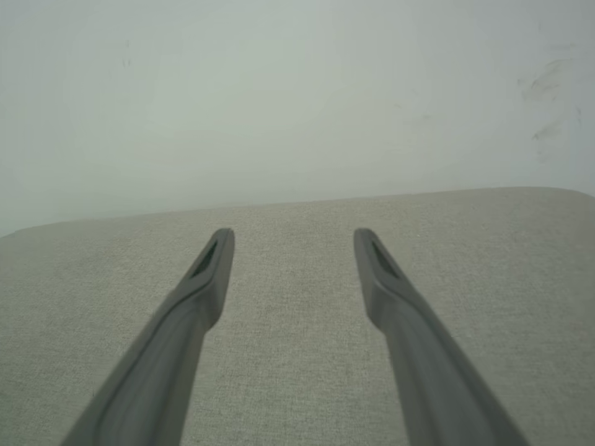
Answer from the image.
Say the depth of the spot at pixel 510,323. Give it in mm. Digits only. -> 255
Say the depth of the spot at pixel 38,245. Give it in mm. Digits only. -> 504
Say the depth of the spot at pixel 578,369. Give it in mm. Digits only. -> 217
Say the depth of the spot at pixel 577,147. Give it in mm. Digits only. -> 541
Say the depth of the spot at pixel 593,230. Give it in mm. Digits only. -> 343
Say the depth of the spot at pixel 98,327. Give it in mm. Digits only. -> 311
